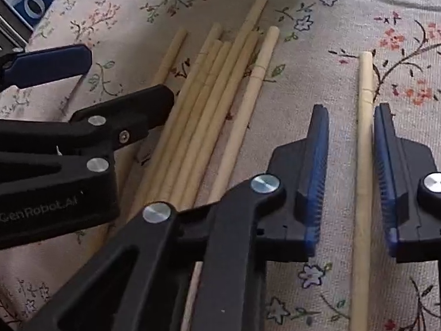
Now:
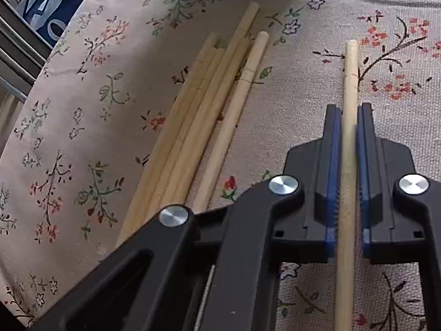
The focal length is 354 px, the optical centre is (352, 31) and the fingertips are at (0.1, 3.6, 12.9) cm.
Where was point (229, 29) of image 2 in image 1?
[234, 20]
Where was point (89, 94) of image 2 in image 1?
[77, 83]
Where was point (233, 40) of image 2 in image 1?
[241, 33]
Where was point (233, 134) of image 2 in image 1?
[245, 134]
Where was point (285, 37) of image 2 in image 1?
[297, 33]
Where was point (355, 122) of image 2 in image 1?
[372, 124]
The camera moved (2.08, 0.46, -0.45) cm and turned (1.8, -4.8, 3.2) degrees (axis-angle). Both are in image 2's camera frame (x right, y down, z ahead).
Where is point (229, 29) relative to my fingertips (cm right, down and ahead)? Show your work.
In image 1: (234, 20)
Lens distortion: small
With the camera's turn undone = (234, 20) rotated by (-1.8, 4.8, -3.2) degrees = (266, 37)
Parallax in x = 266 - 229 = 37 px
Pixels from centre = 266 - 352 = -86 px
Depth = (focal length * move right - pixels from centre * move ahead) / parallax = (354 * 2.08 - (-86) * (-0.45)) / 37 = (736.32 - 38.7) / 37 = 697.62 / 37 = 18.9 cm
Right of the camera: about -6.9 cm
Down from the camera: about -0.1 cm
Offset = (right, down, depth) - fingertips = (-6.9, -0.1, 18.9) - (0.1, 3.6, 12.9) = (-7.0, -3.7, 6.0) cm
Between the fingers? no
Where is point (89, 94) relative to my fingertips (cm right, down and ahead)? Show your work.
In image 1: (77, 83)
Lens distortion: noticeable, but triangulation still works here
With the camera's turn undone = (77, 83) rotated by (-1.8, 4.8, -3.2) degrees = (124, 105)
Parallax in x = 124 - 89 = 35 px
Pixels from centre = 124 - 352 = -228 px
Depth = (focal length * move right - pixels from centre * move ahead) / parallax = (354 * 2.08 - (-228) * (-0.45)) / 35 = (736.32 - 102.6) / 35 = 633.72 / 35 = 18.1 cm
Right of the camera: about -17.2 cm
Down from the camera: about 4.1 cm
Offset = (right, down, depth) - fingertips = (-17.2, 4.1, 18.1) - (0.1, 3.6, 12.9) = (-17.3, 0.5, 5.2) cm
Between the fingers? no
